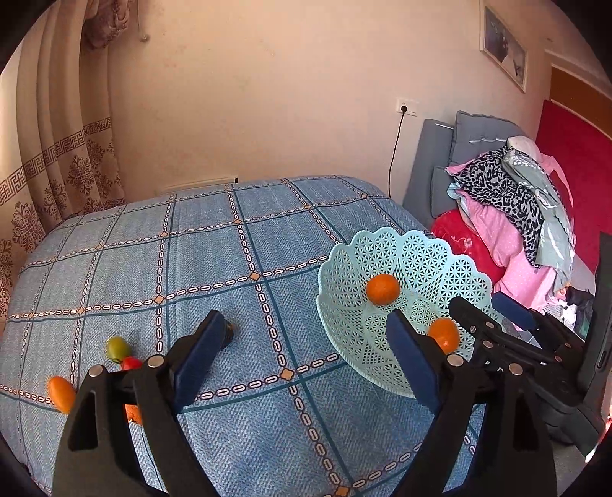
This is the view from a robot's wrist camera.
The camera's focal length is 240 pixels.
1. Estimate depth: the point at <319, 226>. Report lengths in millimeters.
Maybe 378 millimeters.
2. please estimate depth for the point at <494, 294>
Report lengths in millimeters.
It's about 174 millimeters away.
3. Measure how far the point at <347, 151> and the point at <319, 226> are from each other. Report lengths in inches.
They're about 39.2 inches apart.
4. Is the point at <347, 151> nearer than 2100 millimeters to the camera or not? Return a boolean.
true
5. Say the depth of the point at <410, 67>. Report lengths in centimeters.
Close to 94.5 centimeters.
